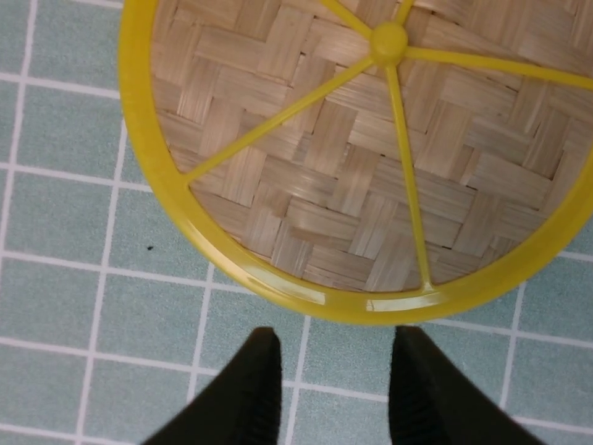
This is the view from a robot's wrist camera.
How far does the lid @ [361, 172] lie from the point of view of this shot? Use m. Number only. 0.225
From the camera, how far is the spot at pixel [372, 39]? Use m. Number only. 0.217
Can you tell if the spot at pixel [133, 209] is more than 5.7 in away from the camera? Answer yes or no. Yes.
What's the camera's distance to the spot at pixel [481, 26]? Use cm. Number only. 22.3
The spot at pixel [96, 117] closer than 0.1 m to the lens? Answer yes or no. No.
